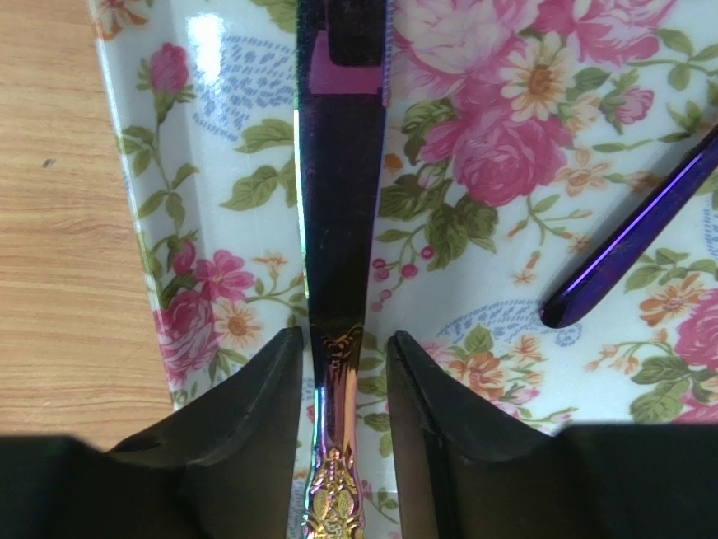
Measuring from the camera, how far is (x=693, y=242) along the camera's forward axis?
0.137 metres

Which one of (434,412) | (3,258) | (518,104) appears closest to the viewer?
(434,412)

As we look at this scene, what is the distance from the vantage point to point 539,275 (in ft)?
0.466

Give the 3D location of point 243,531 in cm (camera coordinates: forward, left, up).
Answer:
(6.6, 1.5, -3.3)

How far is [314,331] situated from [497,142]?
6.5 cm

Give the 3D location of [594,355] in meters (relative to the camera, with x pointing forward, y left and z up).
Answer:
(0.156, -0.069, -0.025)

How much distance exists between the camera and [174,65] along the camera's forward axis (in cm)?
11.4

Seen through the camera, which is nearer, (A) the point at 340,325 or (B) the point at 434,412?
(B) the point at 434,412

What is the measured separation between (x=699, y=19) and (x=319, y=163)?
0.083 m

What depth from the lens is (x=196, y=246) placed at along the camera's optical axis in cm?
13.6

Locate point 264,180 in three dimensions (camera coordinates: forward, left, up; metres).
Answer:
(0.129, 0.023, 0.022)

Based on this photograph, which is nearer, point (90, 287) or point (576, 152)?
point (576, 152)

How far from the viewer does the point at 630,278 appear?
5.62 inches

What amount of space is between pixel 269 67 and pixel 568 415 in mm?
135

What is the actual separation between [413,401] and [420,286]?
0.178 ft

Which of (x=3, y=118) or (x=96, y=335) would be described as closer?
(x=3, y=118)

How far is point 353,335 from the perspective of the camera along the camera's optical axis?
0.461ft

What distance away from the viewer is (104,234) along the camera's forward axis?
13.7 centimetres

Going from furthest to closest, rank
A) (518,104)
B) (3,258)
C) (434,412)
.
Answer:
(3,258)
(518,104)
(434,412)

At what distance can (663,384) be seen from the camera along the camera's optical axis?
0.161 metres

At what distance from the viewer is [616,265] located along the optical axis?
137 millimetres

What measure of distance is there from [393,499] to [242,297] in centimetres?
9.4

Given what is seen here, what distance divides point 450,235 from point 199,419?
0.079 meters
